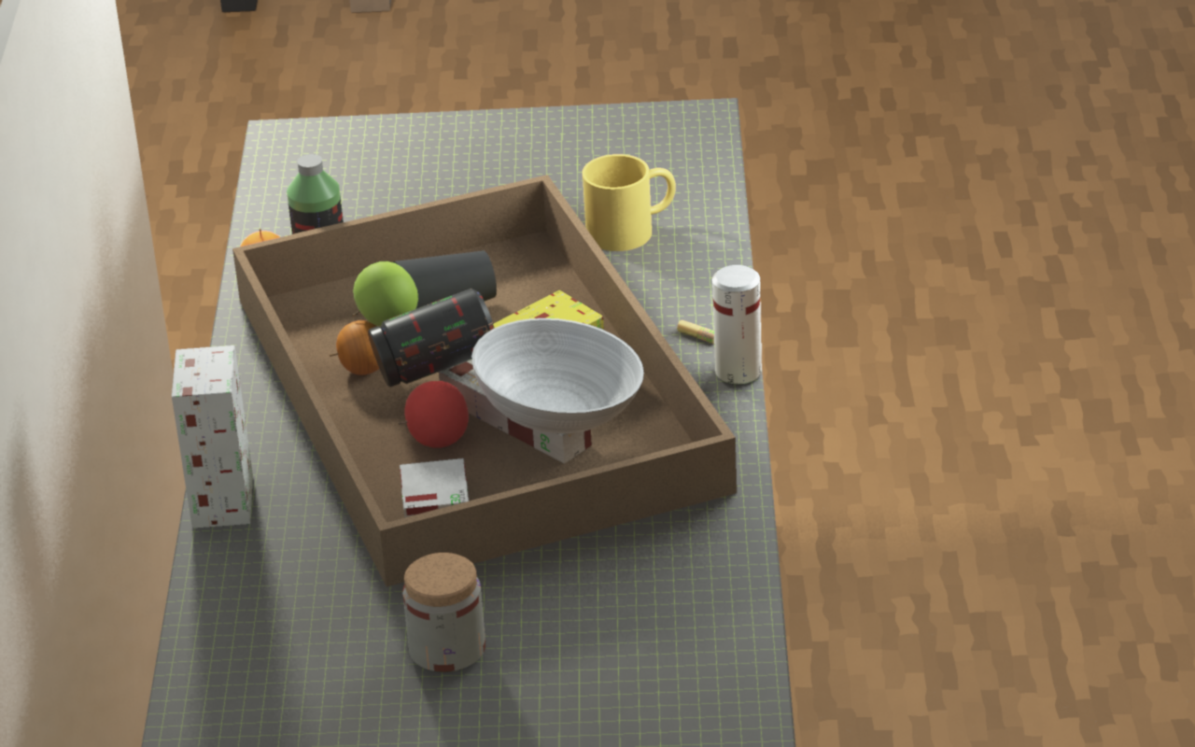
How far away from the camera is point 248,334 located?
11.961 feet

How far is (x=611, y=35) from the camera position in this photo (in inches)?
214.93

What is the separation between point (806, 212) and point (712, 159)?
3.397ft

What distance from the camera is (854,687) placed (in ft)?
13.073

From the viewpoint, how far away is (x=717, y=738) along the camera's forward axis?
9.904ft

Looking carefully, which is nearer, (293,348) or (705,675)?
(705,675)

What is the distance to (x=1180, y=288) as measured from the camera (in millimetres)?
4708

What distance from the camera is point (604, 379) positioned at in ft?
11.260

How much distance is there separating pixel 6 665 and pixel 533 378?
0.674m

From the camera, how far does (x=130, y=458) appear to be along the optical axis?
12.916 feet

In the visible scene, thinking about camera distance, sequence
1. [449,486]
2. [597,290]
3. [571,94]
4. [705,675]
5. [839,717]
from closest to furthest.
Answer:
[705,675]
[449,486]
[597,290]
[839,717]
[571,94]

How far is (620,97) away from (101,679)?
1918 mm

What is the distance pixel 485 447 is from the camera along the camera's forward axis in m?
3.430

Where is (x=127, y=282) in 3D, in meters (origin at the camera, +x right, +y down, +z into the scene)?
(-0.608, -0.118, 3.974)

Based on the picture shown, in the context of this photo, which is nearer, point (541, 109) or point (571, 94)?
point (541, 109)

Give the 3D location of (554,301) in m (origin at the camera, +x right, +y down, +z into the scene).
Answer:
(-0.050, -0.084, 3.555)

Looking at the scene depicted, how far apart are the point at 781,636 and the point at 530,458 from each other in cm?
41.3
